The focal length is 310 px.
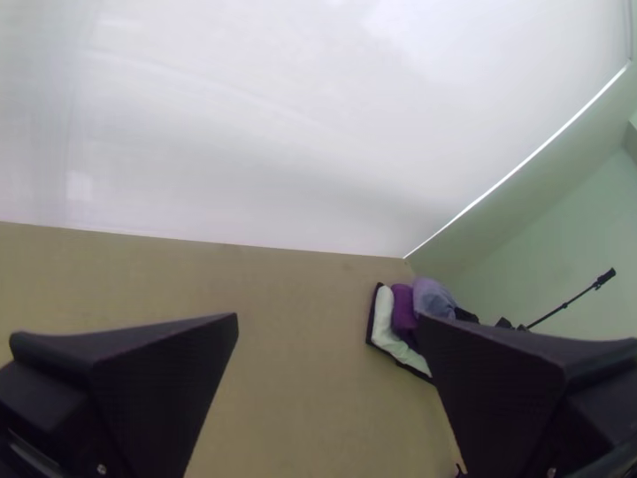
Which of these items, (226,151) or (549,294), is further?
(549,294)

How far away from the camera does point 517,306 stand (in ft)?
5.719

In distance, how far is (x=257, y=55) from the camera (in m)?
0.399

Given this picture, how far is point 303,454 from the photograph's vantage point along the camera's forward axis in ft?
1.307

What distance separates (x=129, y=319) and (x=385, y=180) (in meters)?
0.667

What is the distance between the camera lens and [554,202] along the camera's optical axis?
1.511m

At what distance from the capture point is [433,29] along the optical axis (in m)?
0.435

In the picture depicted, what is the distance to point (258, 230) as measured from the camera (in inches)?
30.56

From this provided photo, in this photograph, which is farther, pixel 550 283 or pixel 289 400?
pixel 550 283

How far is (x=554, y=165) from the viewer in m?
1.067

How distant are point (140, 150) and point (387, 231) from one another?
2.617 feet

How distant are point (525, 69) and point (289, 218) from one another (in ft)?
2.470

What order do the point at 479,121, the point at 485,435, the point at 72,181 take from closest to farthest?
the point at 485,435 < the point at 72,181 < the point at 479,121

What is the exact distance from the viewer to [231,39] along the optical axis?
0.362m

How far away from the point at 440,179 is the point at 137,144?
0.799 m

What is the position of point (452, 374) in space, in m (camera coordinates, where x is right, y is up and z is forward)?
(0.041, -0.041, 0.080)

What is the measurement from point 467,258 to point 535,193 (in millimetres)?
603

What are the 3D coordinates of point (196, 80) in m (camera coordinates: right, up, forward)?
(-0.187, 0.244, 0.396)

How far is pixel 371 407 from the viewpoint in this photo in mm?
535

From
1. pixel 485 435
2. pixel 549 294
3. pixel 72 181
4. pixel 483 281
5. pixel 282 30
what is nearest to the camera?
pixel 485 435

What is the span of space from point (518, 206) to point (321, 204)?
45.68 inches

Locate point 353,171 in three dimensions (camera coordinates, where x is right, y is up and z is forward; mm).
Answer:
(83, 162, 715)
